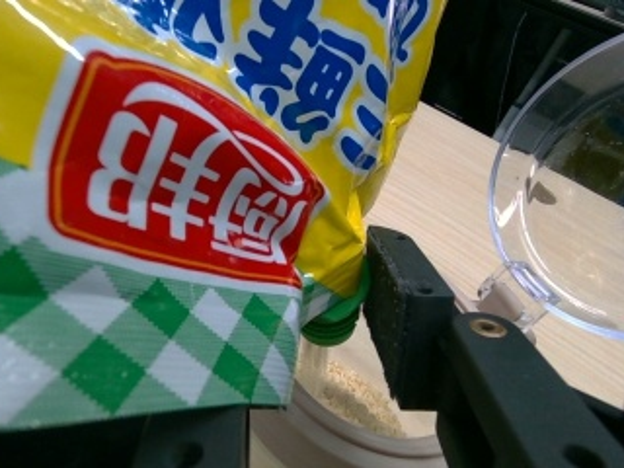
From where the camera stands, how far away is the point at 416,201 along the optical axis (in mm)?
370

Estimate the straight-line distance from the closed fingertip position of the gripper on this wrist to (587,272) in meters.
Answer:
0.081

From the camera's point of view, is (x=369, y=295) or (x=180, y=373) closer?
(x=180, y=373)

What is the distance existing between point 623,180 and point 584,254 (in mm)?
24

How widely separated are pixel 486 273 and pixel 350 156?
10.64 inches

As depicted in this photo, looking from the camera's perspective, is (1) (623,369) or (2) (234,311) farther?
(1) (623,369)

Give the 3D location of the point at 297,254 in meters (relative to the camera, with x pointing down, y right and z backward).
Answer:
(0.004, -0.003, -0.077)

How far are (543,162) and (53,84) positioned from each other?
0.464ft

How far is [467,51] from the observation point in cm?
180.2

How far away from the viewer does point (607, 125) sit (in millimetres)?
131

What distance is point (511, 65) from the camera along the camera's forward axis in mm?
1680

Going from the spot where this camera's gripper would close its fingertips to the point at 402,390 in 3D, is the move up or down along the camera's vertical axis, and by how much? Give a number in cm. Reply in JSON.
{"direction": "down", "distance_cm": 2.3}

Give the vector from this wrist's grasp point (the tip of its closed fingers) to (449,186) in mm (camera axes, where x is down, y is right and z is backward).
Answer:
(-52, 127, -296)

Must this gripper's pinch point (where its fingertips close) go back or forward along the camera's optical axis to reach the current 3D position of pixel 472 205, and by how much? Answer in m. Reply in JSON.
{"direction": "forward", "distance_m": 0.281}

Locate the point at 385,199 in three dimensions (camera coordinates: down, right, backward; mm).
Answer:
(-29, 60, -357)

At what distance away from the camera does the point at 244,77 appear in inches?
2.75

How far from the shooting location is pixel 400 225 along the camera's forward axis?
1.099 ft

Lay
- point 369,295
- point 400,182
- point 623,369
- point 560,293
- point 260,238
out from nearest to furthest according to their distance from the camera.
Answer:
1. point 260,238
2. point 369,295
3. point 560,293
4. point 623,369
5. point 400,182

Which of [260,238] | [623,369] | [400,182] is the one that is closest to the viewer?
[260,238]

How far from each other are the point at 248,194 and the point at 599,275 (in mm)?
114

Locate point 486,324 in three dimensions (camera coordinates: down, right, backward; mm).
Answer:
(16, 31, -77)

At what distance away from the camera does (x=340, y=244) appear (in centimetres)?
8.3

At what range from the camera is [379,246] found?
9.6 centimetres

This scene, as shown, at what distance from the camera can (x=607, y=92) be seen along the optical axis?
12.8 centimetres

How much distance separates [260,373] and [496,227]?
107mm

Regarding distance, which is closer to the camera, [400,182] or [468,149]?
[400,182]

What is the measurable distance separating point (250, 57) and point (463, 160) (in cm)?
43.4
